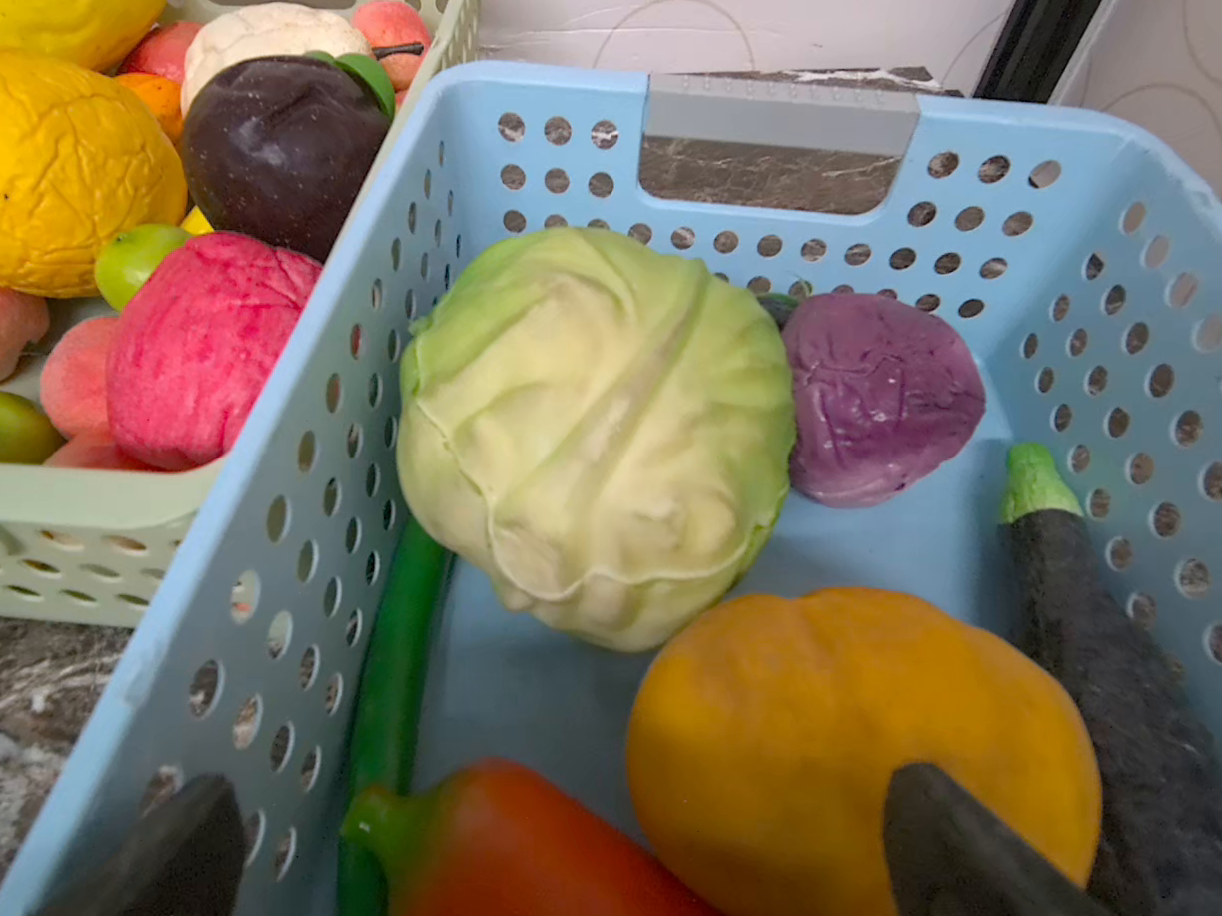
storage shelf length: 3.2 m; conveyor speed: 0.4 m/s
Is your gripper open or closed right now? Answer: My gripper is open, with its two dark fingers spread apart.
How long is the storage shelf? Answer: 3.2 m
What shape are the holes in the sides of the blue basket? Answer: Round
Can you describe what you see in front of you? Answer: I see a light blue plastic basket holding vegetables, including a pale green cabbage, a purple one, a long dark vegetable with a green end and a red-orange pepper. To the left is a pale green basket full of colourful fruit. Both look to be resting on a dark marbled surface.
Distance of the yellow fruit near (831,740) from the lens in m? A rough figure will do. Just the number. Answer: 0.12
is the pale cabbage near (594,431) over 0.039 meters wide
Reply YES or NO. Answer: YES.
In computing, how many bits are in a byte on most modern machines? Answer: Eight bits
